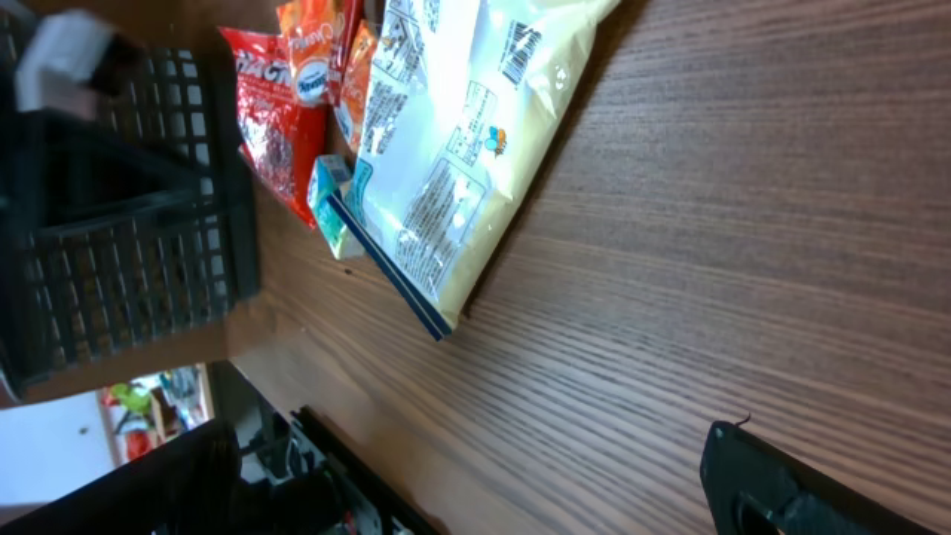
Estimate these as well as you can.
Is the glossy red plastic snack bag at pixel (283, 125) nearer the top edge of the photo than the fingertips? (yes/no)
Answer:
yes
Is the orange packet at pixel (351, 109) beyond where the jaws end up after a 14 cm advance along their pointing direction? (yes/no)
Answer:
yes
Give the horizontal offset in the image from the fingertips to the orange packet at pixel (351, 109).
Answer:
left: 8.2 cm
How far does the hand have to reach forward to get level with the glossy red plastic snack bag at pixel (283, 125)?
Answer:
approximately 34.7 cm
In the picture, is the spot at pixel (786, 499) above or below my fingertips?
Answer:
below
